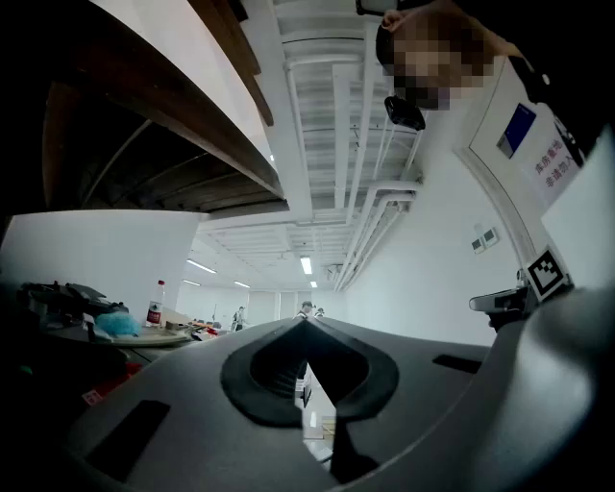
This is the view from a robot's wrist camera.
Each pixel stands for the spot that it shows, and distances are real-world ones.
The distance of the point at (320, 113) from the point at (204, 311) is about 21.6 feet.
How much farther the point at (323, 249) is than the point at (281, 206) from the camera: 4.6 feet.
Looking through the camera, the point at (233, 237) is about 9.0 feet away.
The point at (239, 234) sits 8.7 feet from the camera.
